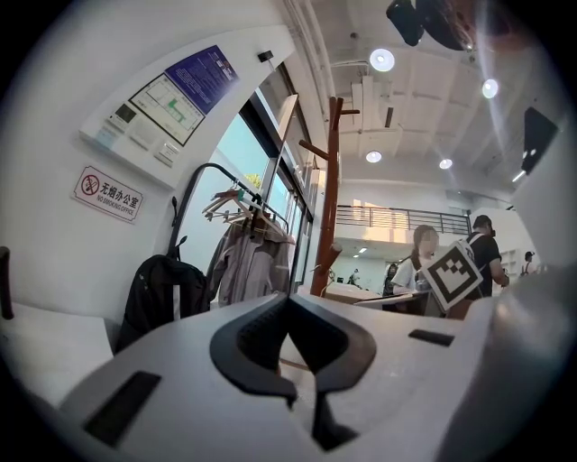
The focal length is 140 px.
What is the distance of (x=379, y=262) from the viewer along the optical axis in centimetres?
433.8

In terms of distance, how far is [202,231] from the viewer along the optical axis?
0.823m

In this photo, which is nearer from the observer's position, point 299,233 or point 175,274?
point 175,274

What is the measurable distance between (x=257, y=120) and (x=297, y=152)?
195.3 centimetres

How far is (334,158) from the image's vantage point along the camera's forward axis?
0.320 meters

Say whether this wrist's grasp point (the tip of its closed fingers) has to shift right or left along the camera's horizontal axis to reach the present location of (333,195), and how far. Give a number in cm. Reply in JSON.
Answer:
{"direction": "right", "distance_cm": 9.5}

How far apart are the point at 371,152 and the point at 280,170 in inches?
148.57

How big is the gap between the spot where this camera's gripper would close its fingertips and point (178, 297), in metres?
0.516

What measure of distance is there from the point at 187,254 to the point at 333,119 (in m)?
1.001

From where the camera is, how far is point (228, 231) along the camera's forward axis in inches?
36.95

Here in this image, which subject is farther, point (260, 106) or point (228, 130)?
point (260, 106)

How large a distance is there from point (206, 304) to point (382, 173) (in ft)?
19.033

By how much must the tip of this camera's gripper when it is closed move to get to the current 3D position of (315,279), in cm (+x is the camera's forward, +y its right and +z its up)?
(15.6, 4.7, -5.3)

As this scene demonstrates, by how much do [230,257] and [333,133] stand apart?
88.5 centimetres

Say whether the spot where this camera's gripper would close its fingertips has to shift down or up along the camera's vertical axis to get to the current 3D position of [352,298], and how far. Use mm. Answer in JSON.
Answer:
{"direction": "down", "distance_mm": 277}

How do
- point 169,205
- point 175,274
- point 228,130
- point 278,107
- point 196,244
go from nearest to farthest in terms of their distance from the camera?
1. point 175,274
2. point 169,205
3. point 196,244
4. point 228,130
5. point 278,107

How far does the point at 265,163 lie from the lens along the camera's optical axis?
5.599 feet

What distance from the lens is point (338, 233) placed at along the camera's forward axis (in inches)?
192.25

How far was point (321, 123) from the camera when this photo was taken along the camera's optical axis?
300.4 cm

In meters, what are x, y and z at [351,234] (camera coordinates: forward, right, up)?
(4.719, 2.313, -0.238)

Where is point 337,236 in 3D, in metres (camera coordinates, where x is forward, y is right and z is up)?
(4.865, 1.837, -0.342)

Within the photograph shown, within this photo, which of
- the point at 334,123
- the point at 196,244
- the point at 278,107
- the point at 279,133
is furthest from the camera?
the point at 278,107

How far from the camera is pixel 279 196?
2090 millimetres

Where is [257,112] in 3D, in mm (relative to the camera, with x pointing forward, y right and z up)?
(1168, -327, 1226)

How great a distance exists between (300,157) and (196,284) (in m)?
3.569

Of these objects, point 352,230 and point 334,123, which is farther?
point 352,230

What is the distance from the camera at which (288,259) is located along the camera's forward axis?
933 millimetres
